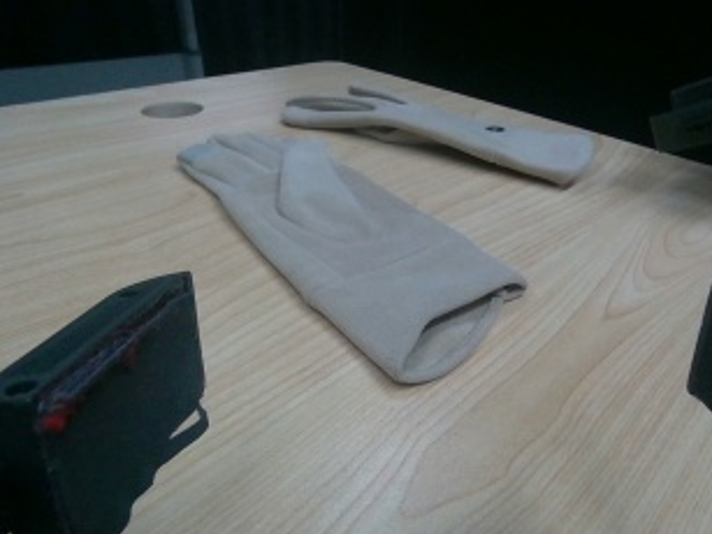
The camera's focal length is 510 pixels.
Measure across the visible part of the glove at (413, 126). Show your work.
True span ≈ 24.1 cm
Edge pixels: (290, 100), (588, 163)
Apparent span = √((588 − 290)² + (163 − 100)²) = 305 px
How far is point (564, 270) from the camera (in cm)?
24.8
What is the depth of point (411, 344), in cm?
19.4
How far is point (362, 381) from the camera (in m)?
0.179
